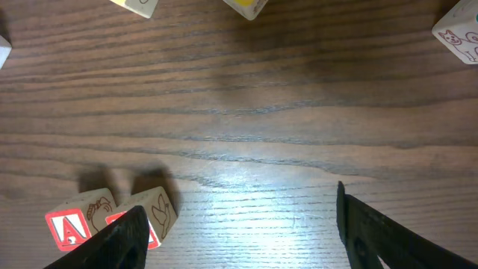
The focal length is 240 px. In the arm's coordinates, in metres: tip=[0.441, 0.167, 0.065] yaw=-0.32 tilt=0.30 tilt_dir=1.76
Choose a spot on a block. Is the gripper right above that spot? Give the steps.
Block: pixel (75, 220)
Where the gripper would land: (252, 166)
Offset right in the image ≈ -0.116 m
Offset up in the image ≈ -0.035 m
Image right, in the arm's axes = (cos(yaw), sin(yaw)) = (cos(-0.32), sin(-0.32)) = (0.949, -0.315)
Image up, in the arm's axes = (-sin(yaw), cos(yaw)) = (0.315, 0.949)
Move = offset right · image right + offset up · image up = -0.116 · (0.949, -0.315) + (-0.035) · (0.315, 0.949) = (-0.121, 0.003) m
Goal = tip + move = (0.441, 0.167) + (-0.121, 0.003) = (0.320, 0.170) m
Length of the move = √((-0.121)² + 0.003²) = 0.121 m
Lined up (within 0.02 m)? 0.121 ≥ 0.02, so no
